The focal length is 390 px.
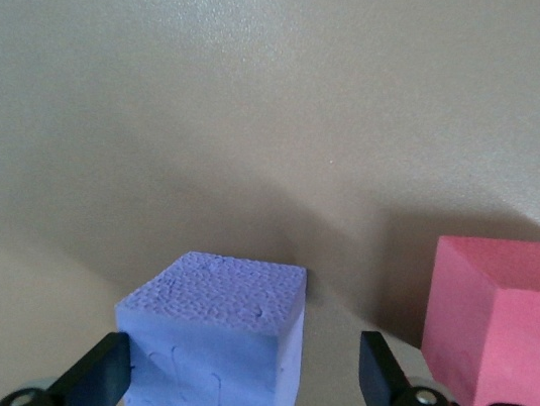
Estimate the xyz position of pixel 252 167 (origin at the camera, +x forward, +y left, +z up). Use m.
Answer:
(0.182, 0.008, 0.017)

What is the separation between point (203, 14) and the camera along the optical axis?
0.562 feet

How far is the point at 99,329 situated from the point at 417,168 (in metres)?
0.180

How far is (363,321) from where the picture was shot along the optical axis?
19.0 cm

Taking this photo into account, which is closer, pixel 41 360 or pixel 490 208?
pixel 490 208

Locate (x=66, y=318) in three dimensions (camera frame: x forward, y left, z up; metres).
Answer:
(0.209, 0.109, -0.062)

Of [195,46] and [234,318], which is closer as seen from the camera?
[234,318]

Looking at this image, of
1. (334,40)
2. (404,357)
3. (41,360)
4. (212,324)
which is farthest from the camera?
(41,360)

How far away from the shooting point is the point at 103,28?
17.7 centimetres

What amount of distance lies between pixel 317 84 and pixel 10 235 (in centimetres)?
17.4

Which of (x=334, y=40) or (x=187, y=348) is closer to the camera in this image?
(x=187, y=348)

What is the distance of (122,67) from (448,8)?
144 millimetres

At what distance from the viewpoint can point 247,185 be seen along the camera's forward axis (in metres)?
0.184

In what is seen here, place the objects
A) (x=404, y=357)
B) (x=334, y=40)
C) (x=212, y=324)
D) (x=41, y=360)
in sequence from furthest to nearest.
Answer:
(x=41, y=360)
(x=404, y=357)
(x=334, y=40)
(x=212, y=324)

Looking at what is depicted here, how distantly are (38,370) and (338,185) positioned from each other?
0.194 m

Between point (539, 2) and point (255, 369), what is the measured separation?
0.588 feet

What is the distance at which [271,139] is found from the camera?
178mm

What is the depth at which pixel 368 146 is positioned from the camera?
0.572 feet

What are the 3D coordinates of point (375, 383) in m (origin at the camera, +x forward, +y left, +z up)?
(0.127, -0.035, -0.059)

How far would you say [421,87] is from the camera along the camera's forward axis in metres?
0.167

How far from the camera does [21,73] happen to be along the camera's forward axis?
0.186m

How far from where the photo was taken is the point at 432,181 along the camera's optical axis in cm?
17.4

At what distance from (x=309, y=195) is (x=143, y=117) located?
0.281 ft
